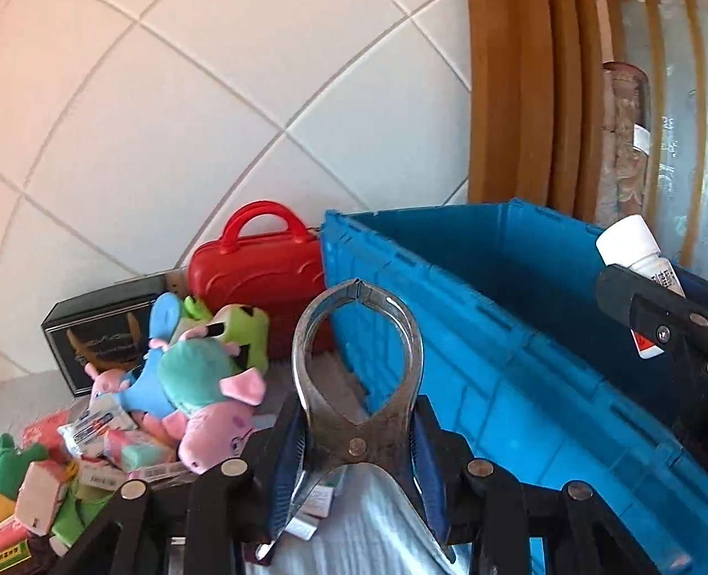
How far away does the metal pliers at pixel (x=358, y=363) sit from the point where this was shot? A rough figure will do. Answer: About 44 cm.
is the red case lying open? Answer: no, the red case is closed.
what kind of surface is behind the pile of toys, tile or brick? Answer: tile
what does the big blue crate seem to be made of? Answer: plastic
